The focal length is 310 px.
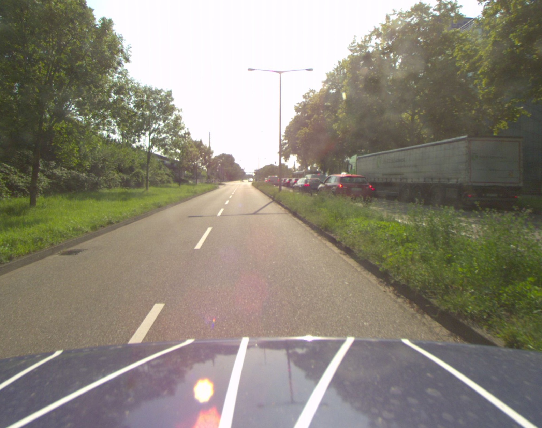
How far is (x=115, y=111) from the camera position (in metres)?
12.5

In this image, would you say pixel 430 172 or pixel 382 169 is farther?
pixel 382 169

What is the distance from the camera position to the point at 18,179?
14.7 m

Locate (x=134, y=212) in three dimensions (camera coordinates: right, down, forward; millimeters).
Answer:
(-5569, -82, 12214)

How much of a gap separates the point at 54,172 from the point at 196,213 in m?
10.8

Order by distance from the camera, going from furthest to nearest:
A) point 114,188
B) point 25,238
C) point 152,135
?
point 152,135
point 114,188
point 25,238

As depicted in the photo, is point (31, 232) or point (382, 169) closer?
point (31, 232)

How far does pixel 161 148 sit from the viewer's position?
2663 cm

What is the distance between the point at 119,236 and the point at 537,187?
32836 millimetres

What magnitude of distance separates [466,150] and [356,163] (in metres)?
13.7

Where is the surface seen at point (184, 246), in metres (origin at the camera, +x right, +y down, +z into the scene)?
(-2.20, 0.79, 7.74)

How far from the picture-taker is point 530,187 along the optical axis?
93.6 ft

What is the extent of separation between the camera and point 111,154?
24830mm

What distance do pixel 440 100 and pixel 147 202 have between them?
65.8 ft

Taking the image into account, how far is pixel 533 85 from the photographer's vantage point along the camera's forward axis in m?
12.1

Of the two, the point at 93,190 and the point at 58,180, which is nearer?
the point at 58,180

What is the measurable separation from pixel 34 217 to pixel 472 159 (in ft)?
59.5

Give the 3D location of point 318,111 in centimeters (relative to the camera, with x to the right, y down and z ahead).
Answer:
(639, -1408, 4206)

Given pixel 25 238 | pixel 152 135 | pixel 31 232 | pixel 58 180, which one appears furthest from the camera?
pixel 152 135

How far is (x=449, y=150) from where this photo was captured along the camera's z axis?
16.0 metres

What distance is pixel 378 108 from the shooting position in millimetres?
28236

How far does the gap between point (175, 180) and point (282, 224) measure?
40.0 m

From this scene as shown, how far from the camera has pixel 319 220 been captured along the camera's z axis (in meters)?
9.37
